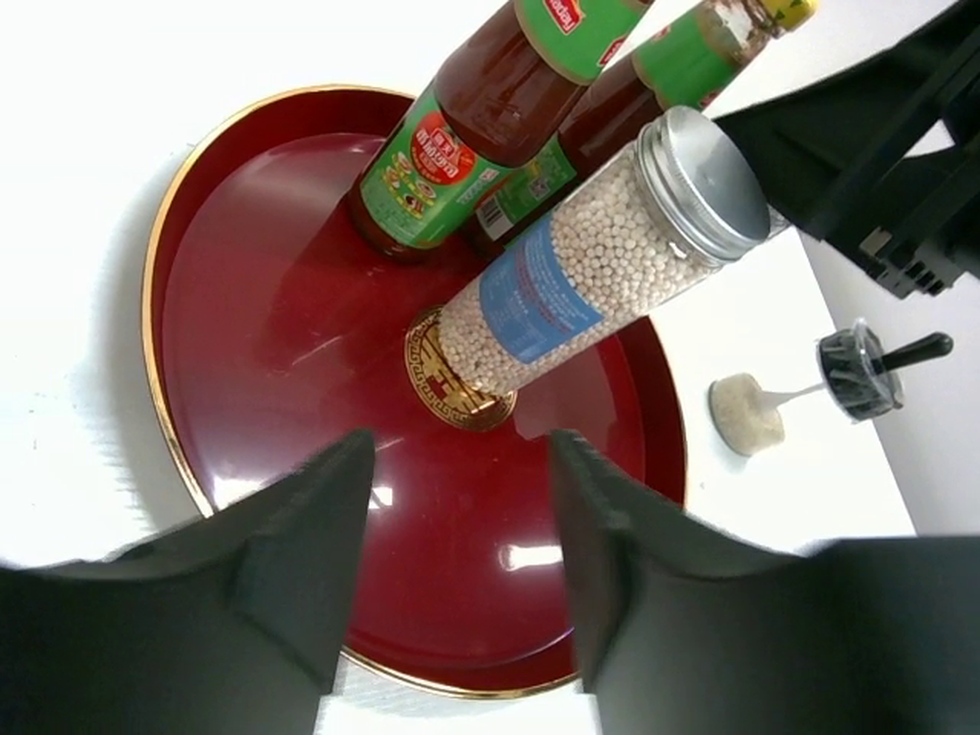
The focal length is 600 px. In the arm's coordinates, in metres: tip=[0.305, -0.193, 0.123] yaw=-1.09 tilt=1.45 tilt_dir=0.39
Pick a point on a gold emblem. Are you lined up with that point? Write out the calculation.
Gold emblem: pixel (470, 409)
Where the gripper would land if it went straight down: (290, 537)
Gap right in the image: about 0.079 m
Gap up in the image: about 0.076 m
Image right, in the arm's axes = (cos(yaw), sin(yaw)) = (cos(-1.09), sin(-1.09)) = (0.462, -0.887)
Image up, in the arm's axes = (-sin(yaw), cos(yaw)) = (0.887, 0.462)
Move = gap right * image right + gap up * image up = 0.079 * (0.462, -0.887) + 0.076 * (0.887, 0.462) = (0.104, -0.035) m
New position = tip + move = (0.305, -0.193) + (0.104, -0.035) = (0.409, -0.228) m
Distance to move = sqrt(0.104^2 + (-0.035)^2) = 0.110 m
Lined up (within 0.02 m)? 0.110 >= 0.02, so no
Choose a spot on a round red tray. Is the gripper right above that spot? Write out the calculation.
Round red tray: pixel (280, 340)
Where the gripper would land if it went straight down: (290, 537)
Gap right in the image: about -0.019 m
Gap up in the image: about 0.080 m
Image right, in the arm's axes = (cos(yaw), sin(yaw)) = (cos(-1.09), sin(-1.09)) = (0.462, -0.887)
Image up, in the arm's axes = (-sin(yaw), cos(yaw)) = (0.887, 0.462)
Move = gap right * image right + gap up * image up = -0.019 * (0.462, -0.887) + 0.080 * (0.887, 0.462) = (0.062, 0.054) m
New position = tip + move = (0.305, -0.193) + (0.062, 0.054) = (0.367, -0.139) m
Distance to move = sqrt(0.062^2 + 0.054^2) = 0.082 m
Lined up (within 0.02 m)? 0.082 >= 0.02, so no
